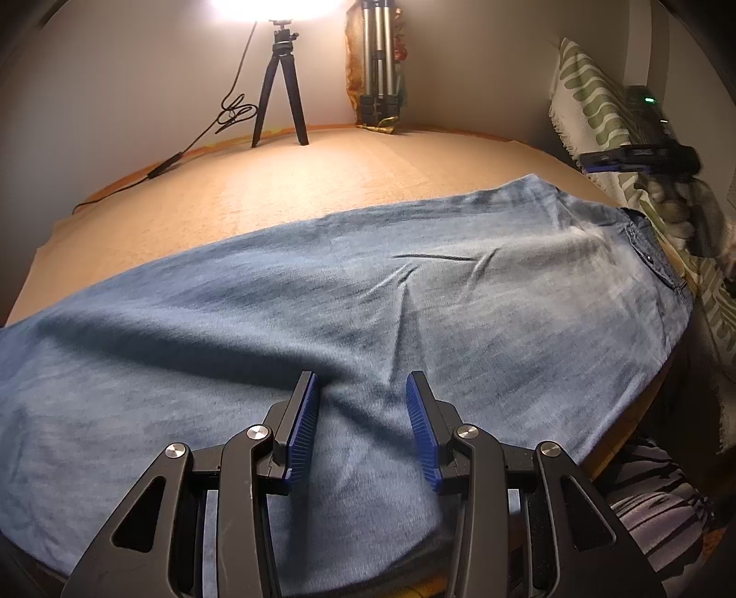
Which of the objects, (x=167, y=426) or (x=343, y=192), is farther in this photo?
(x=343, y=192)

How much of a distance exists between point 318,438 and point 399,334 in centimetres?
6.5

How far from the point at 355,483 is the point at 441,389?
5.8 centimetres

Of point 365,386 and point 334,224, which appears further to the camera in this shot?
point 334,224

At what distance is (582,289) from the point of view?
0.573 ft

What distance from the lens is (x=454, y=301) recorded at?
16.0 cm

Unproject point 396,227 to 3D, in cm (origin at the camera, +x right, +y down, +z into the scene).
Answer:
(2.6, -5.9, 21.2)

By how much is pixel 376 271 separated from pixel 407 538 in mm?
146

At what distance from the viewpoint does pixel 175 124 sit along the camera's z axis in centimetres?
37.0

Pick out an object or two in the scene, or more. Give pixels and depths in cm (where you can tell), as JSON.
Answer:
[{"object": "tan bed cover", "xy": [322, 180], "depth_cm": 28.9}, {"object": "green-patterned white cushion", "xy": [594, 101]}, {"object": "striped cloth", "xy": [653, 520]}, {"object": "black tripod", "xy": [284, 48]}, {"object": "folded tripod", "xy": [380, 60]}]

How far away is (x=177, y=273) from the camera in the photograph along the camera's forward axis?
0.175 metres

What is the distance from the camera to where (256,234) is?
205mm

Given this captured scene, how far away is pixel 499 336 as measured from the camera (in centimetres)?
14.5

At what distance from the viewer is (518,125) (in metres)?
0.581

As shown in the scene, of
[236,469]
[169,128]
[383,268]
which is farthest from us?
[169,128]

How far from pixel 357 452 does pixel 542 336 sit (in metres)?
0.125

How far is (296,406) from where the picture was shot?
9.0 centimetres

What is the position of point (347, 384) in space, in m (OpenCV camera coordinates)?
(-0.007, 0.035, 0.120)
